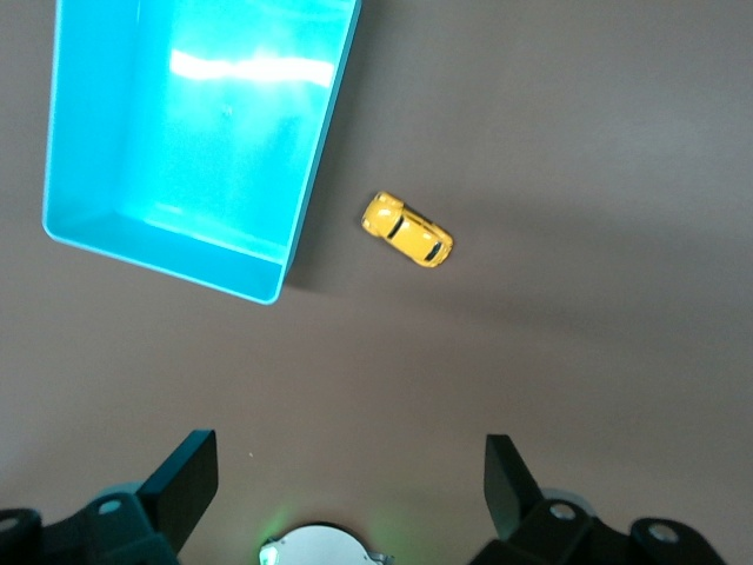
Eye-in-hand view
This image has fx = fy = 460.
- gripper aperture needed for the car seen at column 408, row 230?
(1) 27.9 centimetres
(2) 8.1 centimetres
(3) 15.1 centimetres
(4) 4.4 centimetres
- 4
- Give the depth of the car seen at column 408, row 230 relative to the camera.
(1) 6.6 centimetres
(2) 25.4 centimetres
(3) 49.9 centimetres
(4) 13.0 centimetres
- 3
